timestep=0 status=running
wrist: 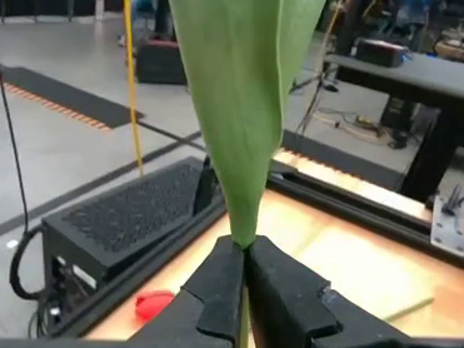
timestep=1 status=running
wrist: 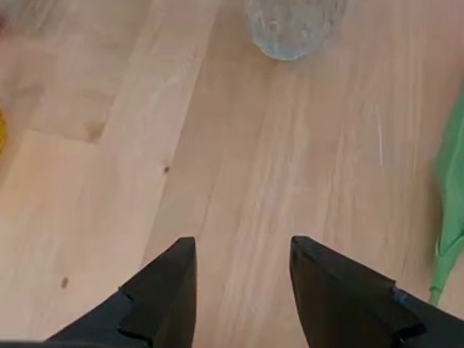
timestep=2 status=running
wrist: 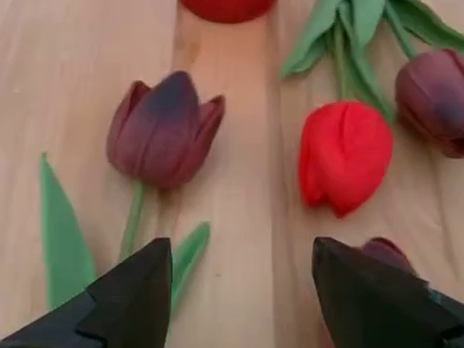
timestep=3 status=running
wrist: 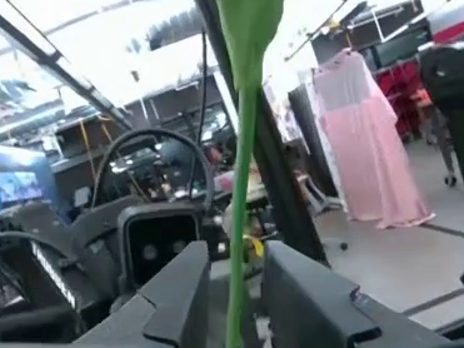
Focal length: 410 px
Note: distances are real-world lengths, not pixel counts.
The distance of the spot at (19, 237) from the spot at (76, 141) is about 16 feet.
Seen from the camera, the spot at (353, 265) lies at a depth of 10 feet.
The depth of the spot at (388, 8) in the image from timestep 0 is 4 feet.
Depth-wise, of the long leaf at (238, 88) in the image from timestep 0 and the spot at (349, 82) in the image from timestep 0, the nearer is the long leaf at (238, 88) in the image from timestep 0.
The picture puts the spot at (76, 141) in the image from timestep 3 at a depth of 16 feet.
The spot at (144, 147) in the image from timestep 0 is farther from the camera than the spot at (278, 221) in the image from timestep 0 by 7 feet.
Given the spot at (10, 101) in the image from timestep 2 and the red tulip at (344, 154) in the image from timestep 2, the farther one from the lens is the spot at (10, 101) in the image from timestep 2.
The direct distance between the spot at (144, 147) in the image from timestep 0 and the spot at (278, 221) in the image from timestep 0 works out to 7 feet.
